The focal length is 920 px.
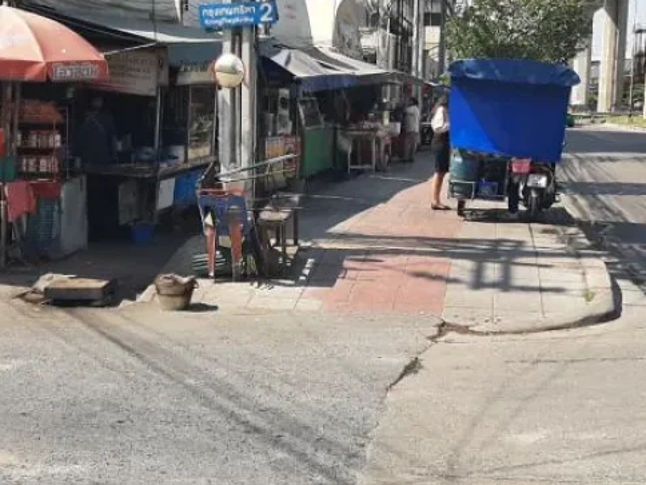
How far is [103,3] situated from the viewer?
11946 mm

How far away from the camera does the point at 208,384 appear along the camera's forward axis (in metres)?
6.22

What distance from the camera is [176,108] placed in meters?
13.4

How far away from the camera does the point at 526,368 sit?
6705 millimetres

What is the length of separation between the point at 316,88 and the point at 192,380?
9.54m

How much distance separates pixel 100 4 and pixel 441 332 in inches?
266

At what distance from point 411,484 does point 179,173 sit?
8.54 meters

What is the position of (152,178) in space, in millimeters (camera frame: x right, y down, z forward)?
(-2113, -802, 11630)

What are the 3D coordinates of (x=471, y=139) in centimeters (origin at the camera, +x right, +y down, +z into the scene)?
(220, -152, 1352)

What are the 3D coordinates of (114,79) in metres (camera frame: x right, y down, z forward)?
(-2.53, -1.98, 11.30)

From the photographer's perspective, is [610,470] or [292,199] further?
[292,199]

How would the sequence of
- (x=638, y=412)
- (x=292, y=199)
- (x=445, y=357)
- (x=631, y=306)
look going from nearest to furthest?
(x=638, y=412), (x=445, y=357), (x=631, y=306), (x=292, y=199)

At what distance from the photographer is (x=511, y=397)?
5977 millimetres

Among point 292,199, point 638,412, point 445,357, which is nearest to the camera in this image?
point 638,412

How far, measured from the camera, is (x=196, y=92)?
1366 centimetres

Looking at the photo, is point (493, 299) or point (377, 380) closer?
point (377, 380)

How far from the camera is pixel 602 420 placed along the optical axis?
5.50 metres

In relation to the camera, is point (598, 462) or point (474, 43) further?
point (474, 43)

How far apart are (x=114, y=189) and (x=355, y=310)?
445cm

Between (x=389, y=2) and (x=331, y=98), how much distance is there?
20.7 meters

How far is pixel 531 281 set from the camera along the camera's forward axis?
372 inches

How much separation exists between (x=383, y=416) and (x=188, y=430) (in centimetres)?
115

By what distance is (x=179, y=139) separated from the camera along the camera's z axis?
13.2m
